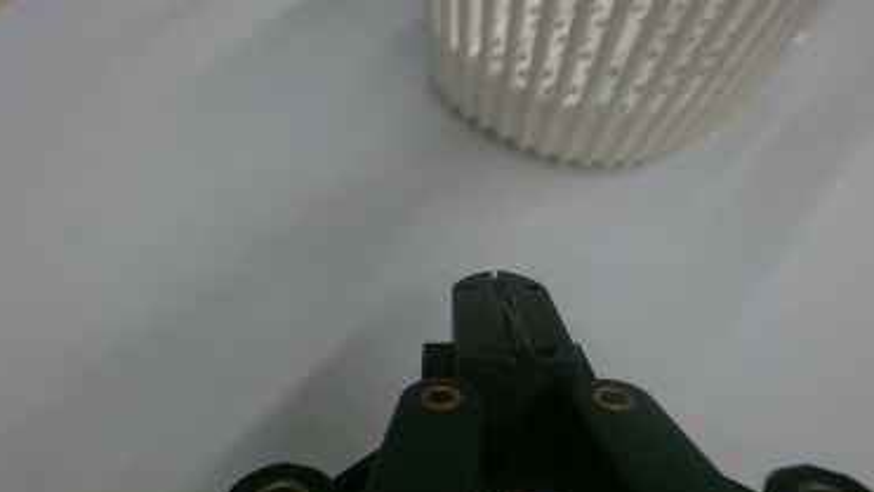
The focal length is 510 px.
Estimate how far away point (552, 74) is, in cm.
14.3
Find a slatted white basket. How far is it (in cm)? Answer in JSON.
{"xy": [597, 81], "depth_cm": 14.0}
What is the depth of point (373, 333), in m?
0.16
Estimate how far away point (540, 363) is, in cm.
7.8
